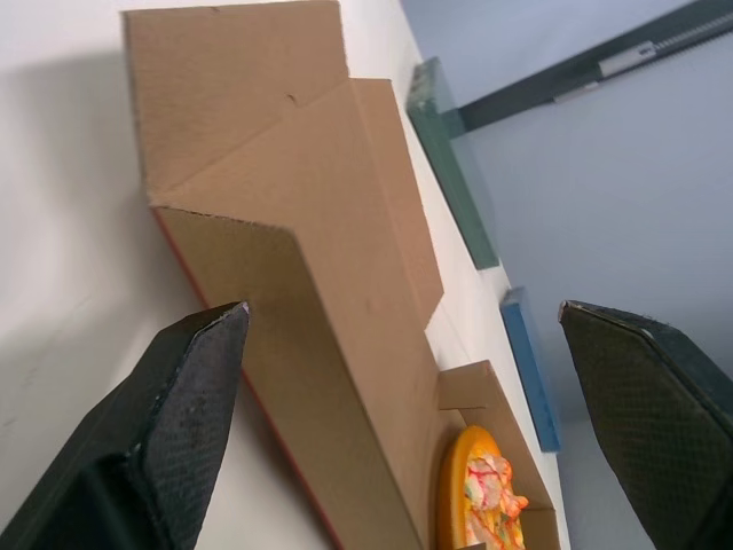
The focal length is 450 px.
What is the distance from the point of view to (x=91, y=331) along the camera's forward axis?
12.1 cm

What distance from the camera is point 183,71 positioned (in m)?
0.11

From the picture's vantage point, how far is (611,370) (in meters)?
0.08

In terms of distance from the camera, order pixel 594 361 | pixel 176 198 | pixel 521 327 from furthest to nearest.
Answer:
pixel 521 327
pixel 176 198
pixel 594 361

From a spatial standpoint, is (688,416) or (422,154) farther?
(422,154)

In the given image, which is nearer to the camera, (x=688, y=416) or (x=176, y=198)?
(x=688, y=416)

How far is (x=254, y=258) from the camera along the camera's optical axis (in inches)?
4.00

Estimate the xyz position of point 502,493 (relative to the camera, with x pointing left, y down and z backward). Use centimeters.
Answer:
(-9.7, 15.9, -32.6)

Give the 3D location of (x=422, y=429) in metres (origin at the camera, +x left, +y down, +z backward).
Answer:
(-0.035, 0.100, -0.292)

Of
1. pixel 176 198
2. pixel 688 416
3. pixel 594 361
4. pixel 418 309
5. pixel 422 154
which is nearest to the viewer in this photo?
pixel 688 416

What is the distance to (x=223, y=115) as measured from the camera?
0.417ft

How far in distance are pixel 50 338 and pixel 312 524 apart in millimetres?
117

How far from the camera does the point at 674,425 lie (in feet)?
0.22

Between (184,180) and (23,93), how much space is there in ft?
0.15

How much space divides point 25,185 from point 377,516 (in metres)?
0.14

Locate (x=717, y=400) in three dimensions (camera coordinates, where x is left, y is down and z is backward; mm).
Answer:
(-47, 17, -60)

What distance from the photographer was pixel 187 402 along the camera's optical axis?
0.07m

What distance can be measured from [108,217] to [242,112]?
0.05 m

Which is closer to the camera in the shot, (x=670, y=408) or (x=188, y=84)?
(x=670, y=408)

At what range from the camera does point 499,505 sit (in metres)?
0.32

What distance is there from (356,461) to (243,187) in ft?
0.29

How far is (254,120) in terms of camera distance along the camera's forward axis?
0.14 meters

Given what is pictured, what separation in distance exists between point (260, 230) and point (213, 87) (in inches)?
2.06
